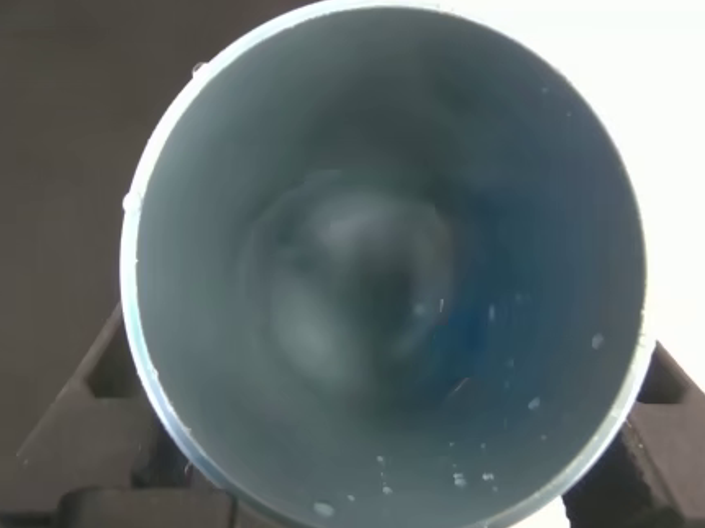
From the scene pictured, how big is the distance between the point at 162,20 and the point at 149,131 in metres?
0.070

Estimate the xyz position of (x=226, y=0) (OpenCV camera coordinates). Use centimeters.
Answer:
(-8.4, -17.5, 34.5)

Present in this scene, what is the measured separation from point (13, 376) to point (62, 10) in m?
0.212

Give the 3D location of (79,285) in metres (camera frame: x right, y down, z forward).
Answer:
(-0.164, 0.013, 0.310)

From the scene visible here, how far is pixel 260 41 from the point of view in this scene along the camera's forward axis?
0.236 feet

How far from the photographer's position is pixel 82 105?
0.989 ft

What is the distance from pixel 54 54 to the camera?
0.954 ft

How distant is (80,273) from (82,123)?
0.292 feet

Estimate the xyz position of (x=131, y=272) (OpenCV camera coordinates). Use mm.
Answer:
(-28, 1, 67)

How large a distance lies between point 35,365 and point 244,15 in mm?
259

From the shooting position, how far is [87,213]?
309 millimetres

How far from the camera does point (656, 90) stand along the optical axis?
44.2 cm

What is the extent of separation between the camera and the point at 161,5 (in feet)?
1.055

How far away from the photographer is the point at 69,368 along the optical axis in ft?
1.024

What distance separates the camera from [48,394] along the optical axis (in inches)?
12.06

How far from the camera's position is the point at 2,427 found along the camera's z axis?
0.294 metres
